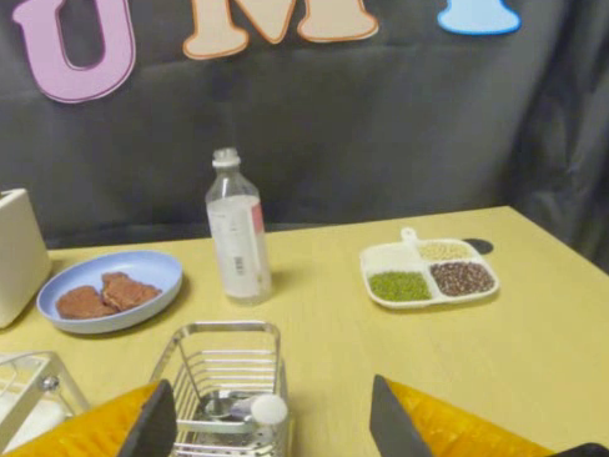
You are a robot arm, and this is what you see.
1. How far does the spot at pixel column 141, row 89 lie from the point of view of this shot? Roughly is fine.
roughly 0.67 metres
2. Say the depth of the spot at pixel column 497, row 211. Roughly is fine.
roughly 0.64 metres
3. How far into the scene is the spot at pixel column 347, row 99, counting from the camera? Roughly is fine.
roughly 0.69 metres
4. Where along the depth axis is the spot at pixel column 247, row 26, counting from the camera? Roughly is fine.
roughly 0.64 metres
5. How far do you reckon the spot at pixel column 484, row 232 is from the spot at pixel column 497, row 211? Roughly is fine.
roughly 0.09 metres
